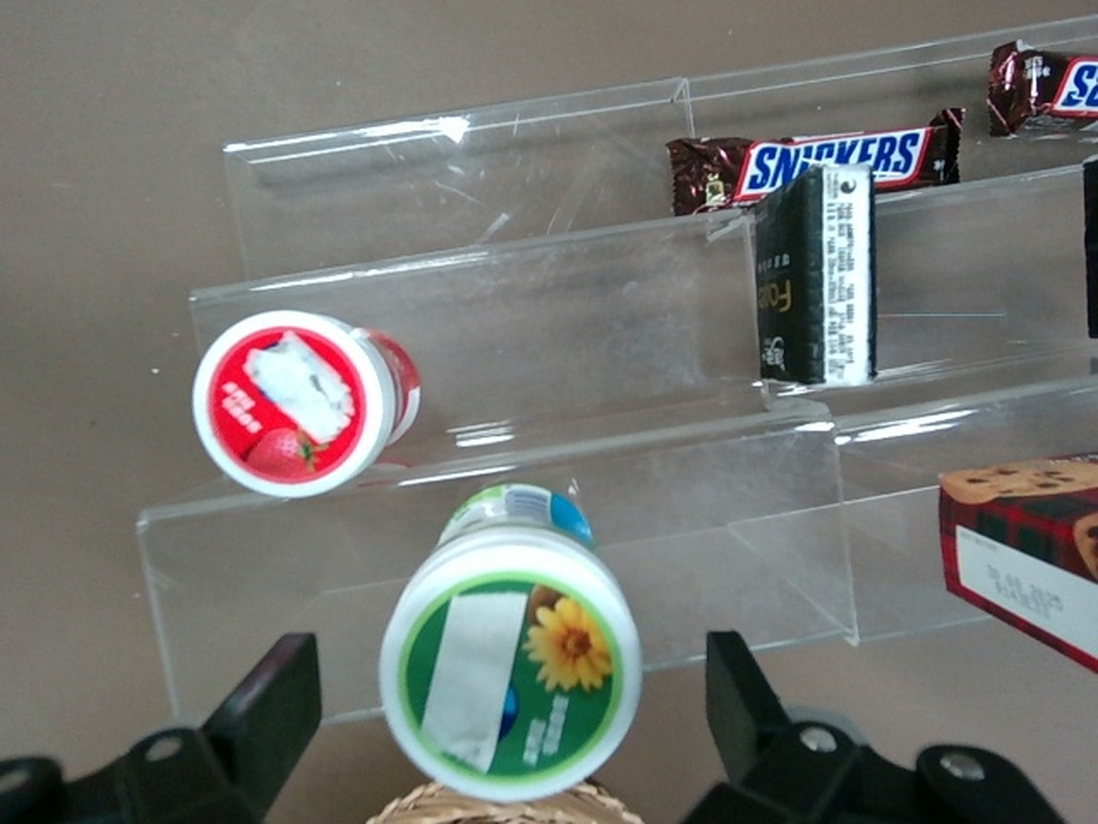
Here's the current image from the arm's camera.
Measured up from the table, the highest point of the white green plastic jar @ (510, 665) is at 0.236 m.
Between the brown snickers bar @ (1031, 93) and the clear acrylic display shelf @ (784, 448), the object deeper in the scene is the brown snickers bar.
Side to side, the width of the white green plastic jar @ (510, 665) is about 0.053 m.
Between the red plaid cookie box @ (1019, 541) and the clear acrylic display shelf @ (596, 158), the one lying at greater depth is the clear acrylic display shelf.
